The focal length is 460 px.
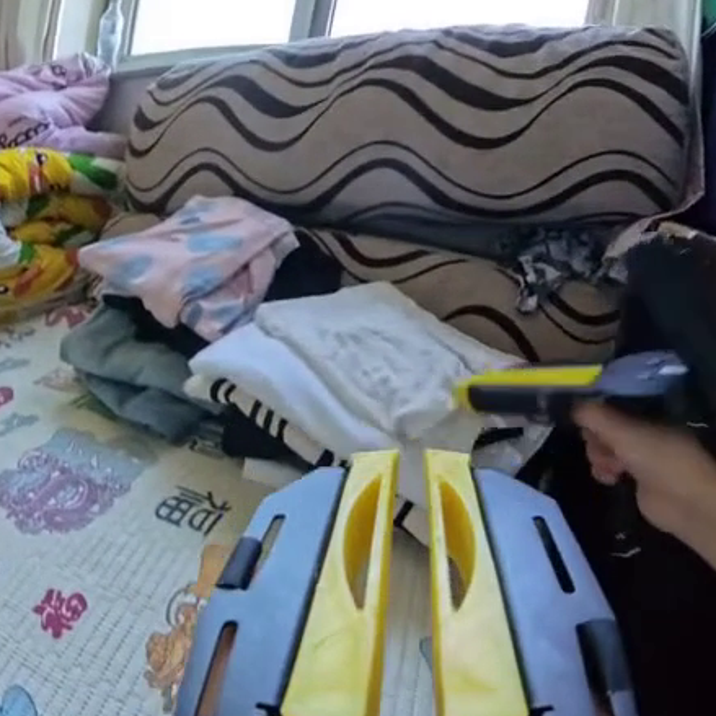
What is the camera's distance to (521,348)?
2.119ft

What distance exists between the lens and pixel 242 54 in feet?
2.671

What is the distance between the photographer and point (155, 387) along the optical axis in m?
0.551

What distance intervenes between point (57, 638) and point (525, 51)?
891mm

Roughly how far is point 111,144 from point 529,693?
4.199ft

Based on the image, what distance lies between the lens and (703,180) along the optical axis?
53.7cm

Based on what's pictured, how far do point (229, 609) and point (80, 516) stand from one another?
44.0cm

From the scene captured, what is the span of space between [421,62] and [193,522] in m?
0.710

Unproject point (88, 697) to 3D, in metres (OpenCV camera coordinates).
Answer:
(-0.210, 0.234, 0.245)

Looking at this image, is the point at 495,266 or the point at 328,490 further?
the point at 495,266

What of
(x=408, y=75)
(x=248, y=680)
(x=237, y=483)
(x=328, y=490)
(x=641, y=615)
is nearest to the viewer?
(x=248, y=680)

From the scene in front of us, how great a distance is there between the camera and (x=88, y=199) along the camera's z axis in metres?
0.958

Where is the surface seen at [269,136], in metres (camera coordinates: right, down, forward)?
(-0.155, -0.381, 0.746)

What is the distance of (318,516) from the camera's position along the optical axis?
0.309ft

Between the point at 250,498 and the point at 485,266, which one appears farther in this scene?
the point at 485,266

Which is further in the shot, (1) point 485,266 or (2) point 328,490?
(1) point 485,266

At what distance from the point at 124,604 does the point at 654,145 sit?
821mm

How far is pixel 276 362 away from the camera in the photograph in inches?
18.02

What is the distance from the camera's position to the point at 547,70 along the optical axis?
22.51 inches

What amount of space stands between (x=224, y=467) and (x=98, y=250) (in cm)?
35.9

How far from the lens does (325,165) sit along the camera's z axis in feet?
2.374

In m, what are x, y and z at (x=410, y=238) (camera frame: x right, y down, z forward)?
(0.082, -0.196, 0.743)

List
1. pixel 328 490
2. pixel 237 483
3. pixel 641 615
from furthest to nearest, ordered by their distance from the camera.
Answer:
1. pixel 237 483
2. pixel 641 615
3. pixel 328 490
